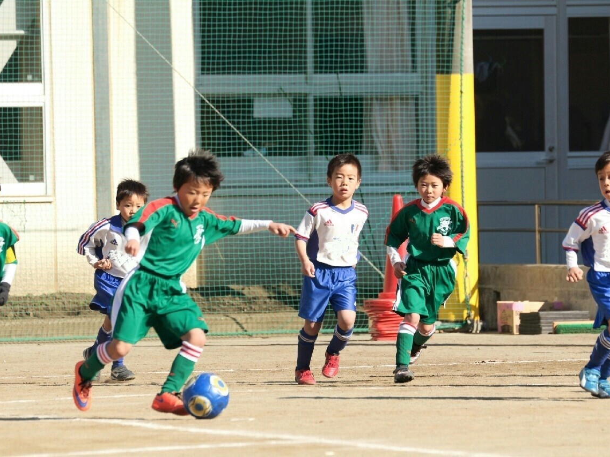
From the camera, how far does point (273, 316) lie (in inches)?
1155

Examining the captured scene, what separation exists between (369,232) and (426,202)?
12847 mm

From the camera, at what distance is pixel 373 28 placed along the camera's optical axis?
32.4m

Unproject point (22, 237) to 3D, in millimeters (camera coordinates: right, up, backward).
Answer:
(-3686, -112, -30485)

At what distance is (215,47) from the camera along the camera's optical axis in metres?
32.1

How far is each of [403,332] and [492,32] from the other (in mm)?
18869

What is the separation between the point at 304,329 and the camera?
18141mm

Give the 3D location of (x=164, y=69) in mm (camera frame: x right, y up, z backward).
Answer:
(-1903, 2150, -31587)

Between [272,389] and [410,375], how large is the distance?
1.09 metres

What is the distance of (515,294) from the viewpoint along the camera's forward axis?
29052mm

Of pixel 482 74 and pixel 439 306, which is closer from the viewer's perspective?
pixel 439 306

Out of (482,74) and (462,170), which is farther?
(482,74)

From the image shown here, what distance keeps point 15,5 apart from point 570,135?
9783mm

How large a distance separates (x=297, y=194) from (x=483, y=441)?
20250 millimetres

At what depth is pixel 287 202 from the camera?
31.7 metres

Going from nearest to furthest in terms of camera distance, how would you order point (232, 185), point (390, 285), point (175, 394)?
point (175, 394) < point (390, 285) < point (232, 185)

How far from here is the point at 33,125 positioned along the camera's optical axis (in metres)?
31.1

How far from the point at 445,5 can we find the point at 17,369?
1090 cm

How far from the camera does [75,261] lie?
3062 centimetres

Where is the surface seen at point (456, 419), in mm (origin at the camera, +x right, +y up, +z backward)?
(860, -1082, -13215)

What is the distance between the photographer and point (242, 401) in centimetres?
1517

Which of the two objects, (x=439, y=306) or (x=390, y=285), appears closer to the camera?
(x=439, y=306)

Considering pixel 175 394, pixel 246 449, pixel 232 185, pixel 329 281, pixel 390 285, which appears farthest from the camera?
pixel 232 185
